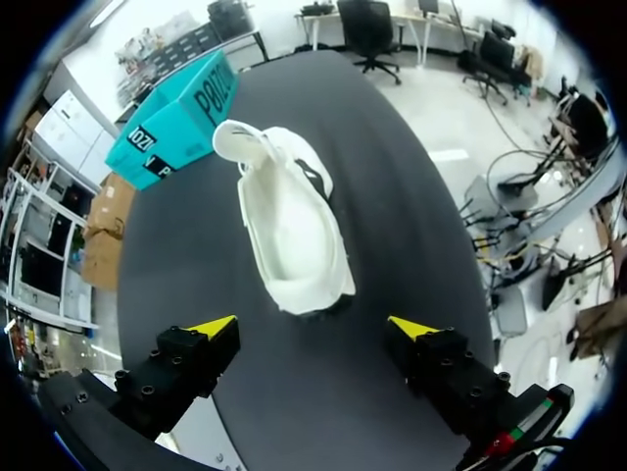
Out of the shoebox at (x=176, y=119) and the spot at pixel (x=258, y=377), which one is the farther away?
the shoebox at (x=176, y=119)

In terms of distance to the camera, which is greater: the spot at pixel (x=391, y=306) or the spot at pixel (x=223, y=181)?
the spot at pixel (x=223, y=181)

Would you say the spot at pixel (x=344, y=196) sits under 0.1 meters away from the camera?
no

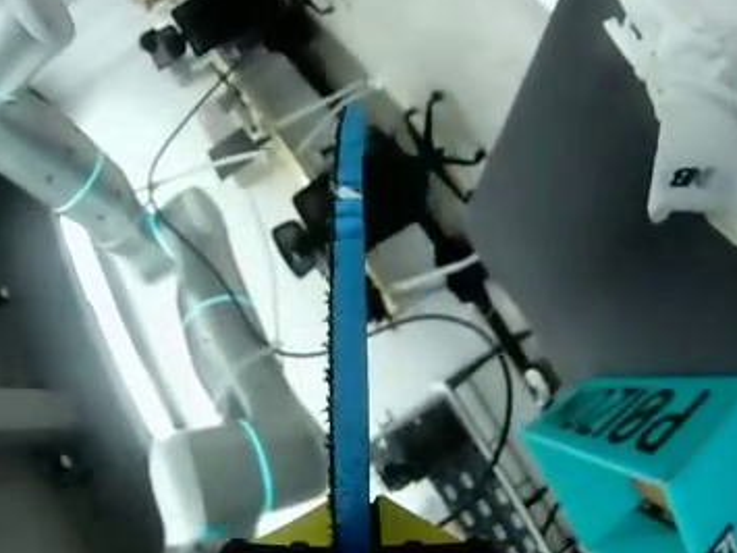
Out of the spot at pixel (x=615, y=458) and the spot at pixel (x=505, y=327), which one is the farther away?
the spot at pixel (x=505, y=327)

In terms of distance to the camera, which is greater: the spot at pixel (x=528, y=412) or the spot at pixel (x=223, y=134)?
the spot at pixel (x=223, y=134)

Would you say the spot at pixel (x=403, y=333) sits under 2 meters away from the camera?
no

